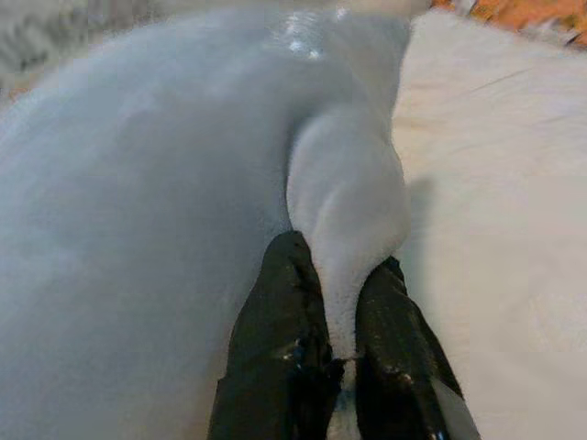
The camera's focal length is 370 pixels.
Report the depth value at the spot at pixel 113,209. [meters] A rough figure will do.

Depth: 0.09 m.

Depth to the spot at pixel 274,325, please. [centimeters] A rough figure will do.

Estimated at 6 cm.

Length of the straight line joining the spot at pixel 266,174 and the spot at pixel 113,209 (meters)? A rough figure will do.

It comes to 0.04 m.

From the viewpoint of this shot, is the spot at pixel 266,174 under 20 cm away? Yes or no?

Yes.

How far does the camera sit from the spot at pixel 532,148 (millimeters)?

Looks like 408 mm.

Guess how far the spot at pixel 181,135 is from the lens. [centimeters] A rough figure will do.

The spot at pixel 181,135 sits about 11 cm away.

